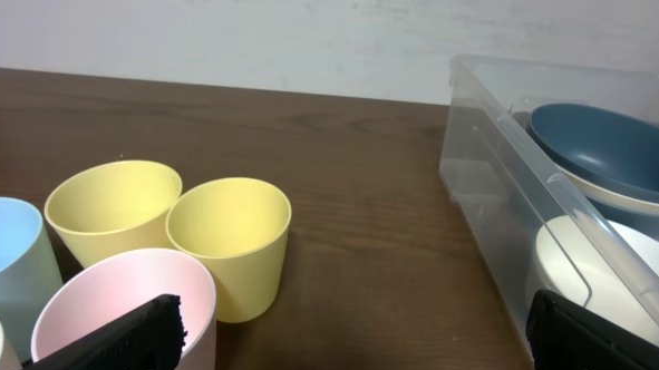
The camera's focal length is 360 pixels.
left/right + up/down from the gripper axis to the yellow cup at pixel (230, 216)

89 mm left; 71 mm down

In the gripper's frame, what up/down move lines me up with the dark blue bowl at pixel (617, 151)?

72 mm down

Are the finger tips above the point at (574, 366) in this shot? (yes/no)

yes

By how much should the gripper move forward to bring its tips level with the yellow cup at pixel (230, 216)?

164 mm

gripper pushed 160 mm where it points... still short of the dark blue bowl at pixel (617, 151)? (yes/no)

yes

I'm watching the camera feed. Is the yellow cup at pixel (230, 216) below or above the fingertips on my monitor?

above

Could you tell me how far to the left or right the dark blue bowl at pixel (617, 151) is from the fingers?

301 mm right

